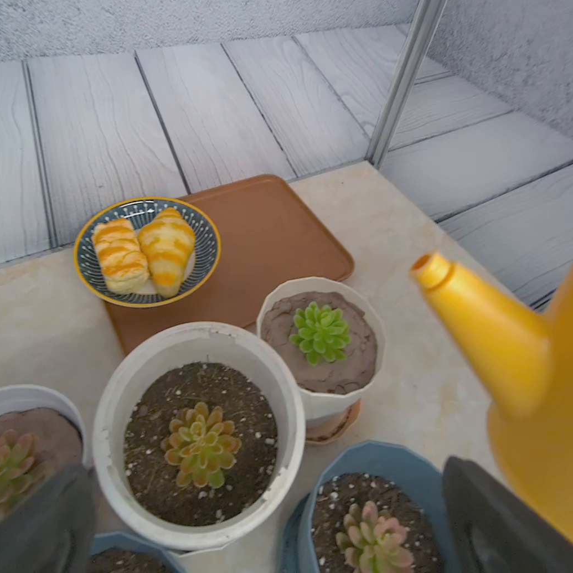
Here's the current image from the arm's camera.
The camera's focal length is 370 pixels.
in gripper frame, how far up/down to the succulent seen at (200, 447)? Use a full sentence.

The TCP, moving up or down in gripper coordinates to center on the succulent seen at (200, 447), needs to go 17.7cm down.

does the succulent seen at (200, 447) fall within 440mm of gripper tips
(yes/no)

Yes

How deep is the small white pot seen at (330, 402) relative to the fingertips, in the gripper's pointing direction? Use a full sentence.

In the pointing direction, the distance still to close between the jaws and the small white pot seen at (330, 402) is 19.4cm.

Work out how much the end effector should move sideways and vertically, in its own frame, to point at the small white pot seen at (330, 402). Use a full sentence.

The in-plane displacement from the gripper axis to the small white pot seen at (330, 402) amounts to 6.8cm to the right and 18.1cm down.

